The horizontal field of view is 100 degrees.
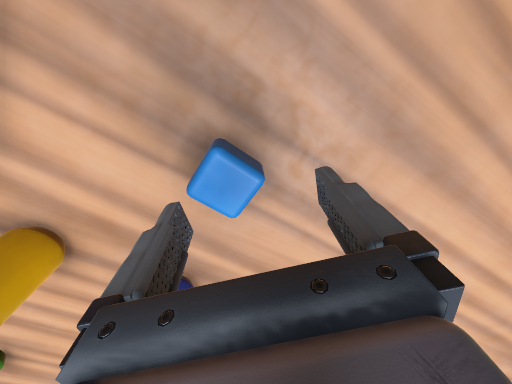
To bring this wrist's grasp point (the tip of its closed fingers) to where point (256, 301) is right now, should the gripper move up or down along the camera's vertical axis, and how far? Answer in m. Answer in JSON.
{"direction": "down", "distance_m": 0.022}

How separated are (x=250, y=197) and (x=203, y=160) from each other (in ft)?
0.17

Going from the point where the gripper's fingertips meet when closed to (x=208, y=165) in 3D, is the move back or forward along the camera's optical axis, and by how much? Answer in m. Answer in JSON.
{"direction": "forward", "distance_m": 0.020}

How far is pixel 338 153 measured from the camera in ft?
0.71

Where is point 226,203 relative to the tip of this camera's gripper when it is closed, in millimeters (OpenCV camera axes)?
(-22, 3, 37)

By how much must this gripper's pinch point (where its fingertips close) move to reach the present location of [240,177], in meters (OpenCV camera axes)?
(-0.009, -0.019, 0.026)

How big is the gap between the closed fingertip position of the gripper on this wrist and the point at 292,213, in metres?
0.11

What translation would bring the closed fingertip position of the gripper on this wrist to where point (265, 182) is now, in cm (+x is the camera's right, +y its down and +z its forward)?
(1.4, -1.7, 7.4)

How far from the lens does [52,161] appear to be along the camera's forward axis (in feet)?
0.67

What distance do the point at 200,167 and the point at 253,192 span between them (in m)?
0.05

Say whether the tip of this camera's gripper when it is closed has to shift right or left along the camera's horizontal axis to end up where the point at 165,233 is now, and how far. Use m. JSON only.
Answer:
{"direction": "left", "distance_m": 0.046}

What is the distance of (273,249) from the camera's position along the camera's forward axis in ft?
0.89

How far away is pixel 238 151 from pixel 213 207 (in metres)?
0.06

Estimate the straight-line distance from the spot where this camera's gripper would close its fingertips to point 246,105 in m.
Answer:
0.09

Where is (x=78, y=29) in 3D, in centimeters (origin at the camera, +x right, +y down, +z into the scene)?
(-13.2, -12.1, 16.0)

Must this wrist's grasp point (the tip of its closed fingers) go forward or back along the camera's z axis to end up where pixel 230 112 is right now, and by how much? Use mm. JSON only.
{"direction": "forward", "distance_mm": 40}

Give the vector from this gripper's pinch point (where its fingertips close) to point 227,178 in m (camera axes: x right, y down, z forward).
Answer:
(-0.020, -0.018, 0.026)

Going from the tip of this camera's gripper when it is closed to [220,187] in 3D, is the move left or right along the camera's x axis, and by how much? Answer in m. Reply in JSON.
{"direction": "left", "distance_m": 0.026}

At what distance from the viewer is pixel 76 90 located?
0.585 feet

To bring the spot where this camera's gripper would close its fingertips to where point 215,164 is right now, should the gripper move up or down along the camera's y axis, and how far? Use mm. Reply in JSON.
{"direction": "up", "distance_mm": 29}
